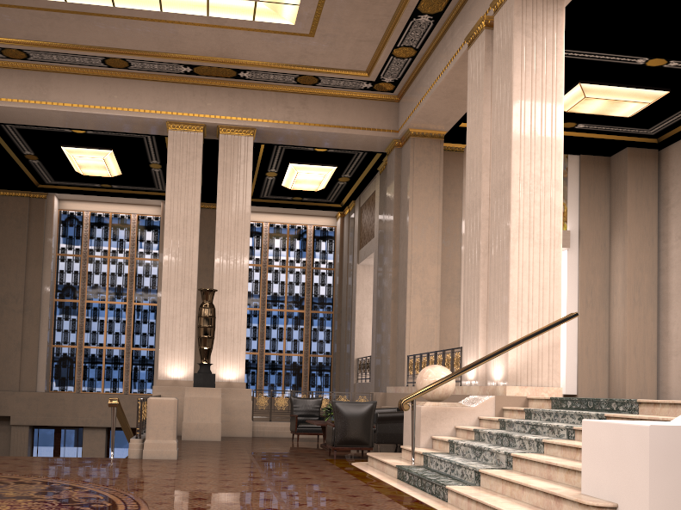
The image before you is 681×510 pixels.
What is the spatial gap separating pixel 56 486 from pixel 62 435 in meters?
15.2

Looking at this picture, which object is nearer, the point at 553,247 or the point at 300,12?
the point at 553,247

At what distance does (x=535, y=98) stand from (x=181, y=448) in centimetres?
715

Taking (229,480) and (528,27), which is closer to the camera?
(229,480)

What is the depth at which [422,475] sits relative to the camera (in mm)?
7363

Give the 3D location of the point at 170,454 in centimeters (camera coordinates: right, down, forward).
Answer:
(-223, 260, 963)

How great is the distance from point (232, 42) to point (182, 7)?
55.9 inches

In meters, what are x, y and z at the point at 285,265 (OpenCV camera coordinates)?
(-1.68, 0.32, 23.20)

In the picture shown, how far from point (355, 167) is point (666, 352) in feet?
27.3

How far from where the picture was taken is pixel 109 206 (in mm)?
22543

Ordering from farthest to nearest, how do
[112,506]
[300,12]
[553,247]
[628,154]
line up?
[628,154] → [300,12] → [553,247] → [112,506]

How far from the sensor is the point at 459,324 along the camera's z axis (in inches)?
636

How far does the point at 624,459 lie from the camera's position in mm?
4677

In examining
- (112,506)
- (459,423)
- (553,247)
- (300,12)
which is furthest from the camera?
(300,12)

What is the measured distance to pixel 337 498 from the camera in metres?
6.58

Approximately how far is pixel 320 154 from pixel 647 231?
743 cm

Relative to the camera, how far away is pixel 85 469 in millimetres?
8209

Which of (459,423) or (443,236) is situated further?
(443,236)

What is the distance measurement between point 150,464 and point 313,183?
11976mm

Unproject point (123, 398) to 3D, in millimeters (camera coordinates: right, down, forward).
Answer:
(-6075, 4001, 20746)

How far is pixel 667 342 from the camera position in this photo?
15898 mm

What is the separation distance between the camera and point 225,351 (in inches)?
599

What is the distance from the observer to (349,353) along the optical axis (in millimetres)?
21145
